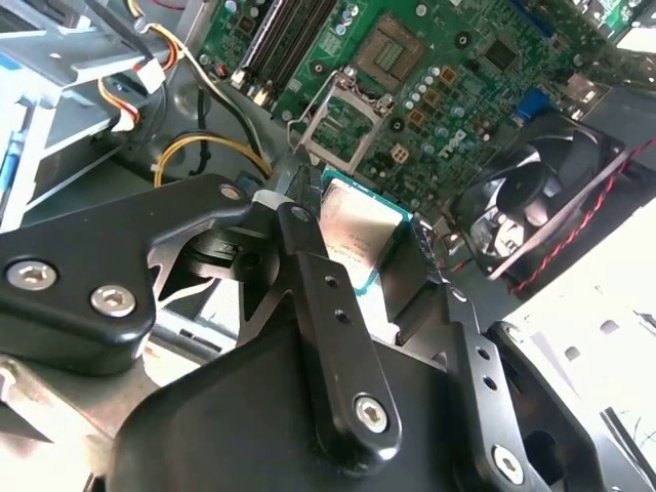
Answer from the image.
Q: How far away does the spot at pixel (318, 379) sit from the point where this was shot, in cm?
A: 6.9cm.
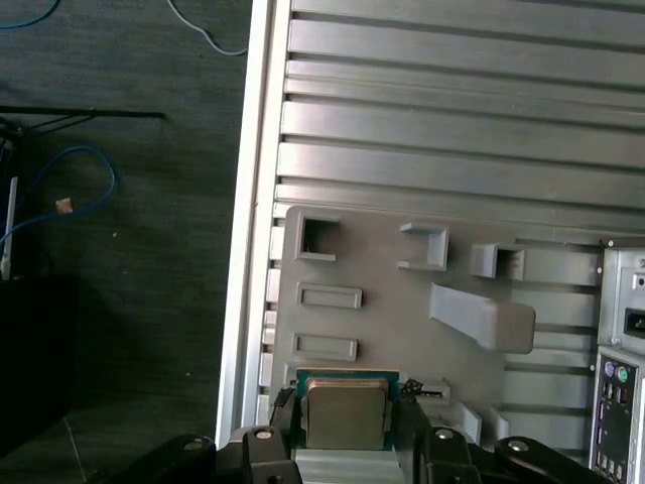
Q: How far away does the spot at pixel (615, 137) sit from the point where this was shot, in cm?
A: 38.6cm.
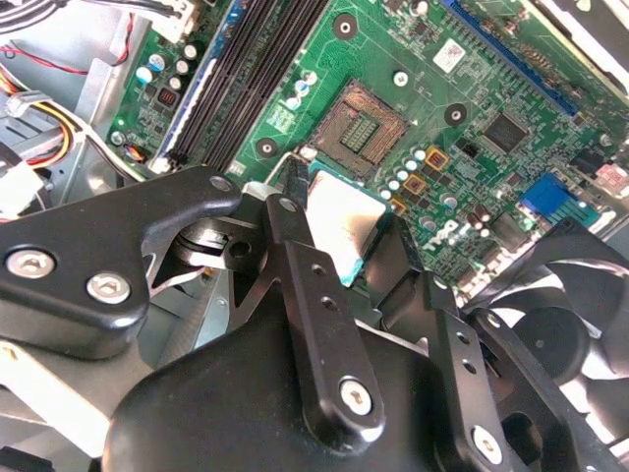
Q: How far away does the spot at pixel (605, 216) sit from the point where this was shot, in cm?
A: 20.4cm.
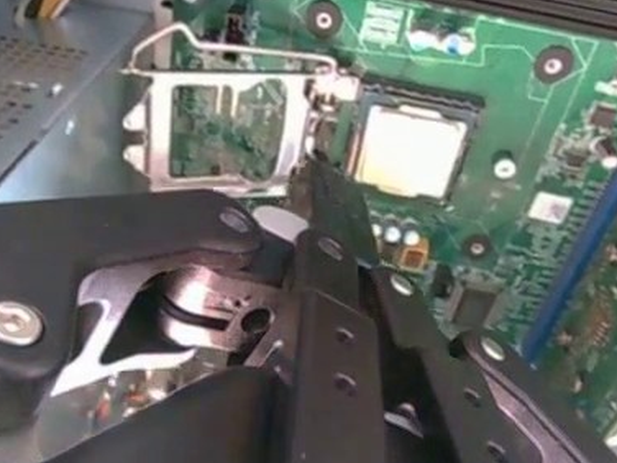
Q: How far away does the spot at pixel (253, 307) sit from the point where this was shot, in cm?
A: 11.6cm.
